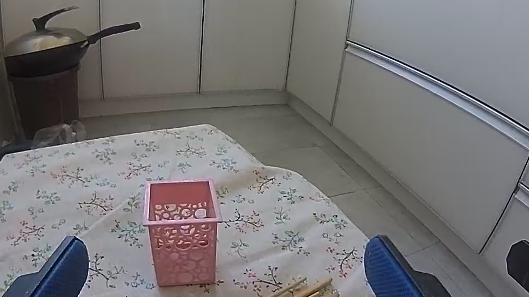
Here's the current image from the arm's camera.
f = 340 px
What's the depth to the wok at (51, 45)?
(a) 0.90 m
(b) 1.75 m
a
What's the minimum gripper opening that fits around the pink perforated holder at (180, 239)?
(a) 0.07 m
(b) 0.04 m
a
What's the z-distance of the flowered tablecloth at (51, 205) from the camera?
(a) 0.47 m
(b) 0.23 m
a
